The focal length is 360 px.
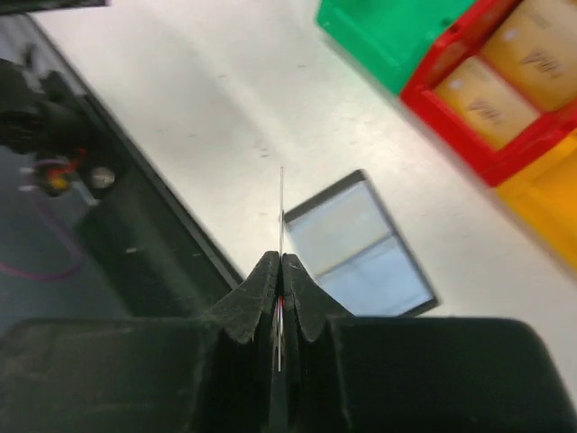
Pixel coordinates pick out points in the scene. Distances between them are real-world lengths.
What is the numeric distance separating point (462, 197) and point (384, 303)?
0.130m

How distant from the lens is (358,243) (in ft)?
1.230

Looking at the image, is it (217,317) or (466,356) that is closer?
(466,356)

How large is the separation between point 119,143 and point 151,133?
52mm

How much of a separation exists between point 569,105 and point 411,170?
13.6cm

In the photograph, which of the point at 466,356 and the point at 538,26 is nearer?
the point at 466,356

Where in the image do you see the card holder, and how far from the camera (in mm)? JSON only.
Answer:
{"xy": [362, 248], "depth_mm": 373}

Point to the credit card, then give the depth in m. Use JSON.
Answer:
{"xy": [281, 203], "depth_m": 0.403}

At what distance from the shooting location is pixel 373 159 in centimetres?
37.3

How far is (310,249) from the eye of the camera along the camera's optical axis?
0.391 meters

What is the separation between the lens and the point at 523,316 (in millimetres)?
327

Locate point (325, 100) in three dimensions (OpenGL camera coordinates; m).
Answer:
(0.043, 0.126, -0.389)

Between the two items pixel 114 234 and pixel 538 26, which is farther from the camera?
pixel 114 234

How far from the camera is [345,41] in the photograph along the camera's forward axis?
352 millimetres

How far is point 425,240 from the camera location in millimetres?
355

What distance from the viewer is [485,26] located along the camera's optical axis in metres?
0.304

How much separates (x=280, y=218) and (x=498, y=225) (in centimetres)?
21.8

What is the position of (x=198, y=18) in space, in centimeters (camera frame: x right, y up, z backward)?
(-11.0, 24.6, -44.1)

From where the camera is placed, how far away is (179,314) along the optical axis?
0.442 metres
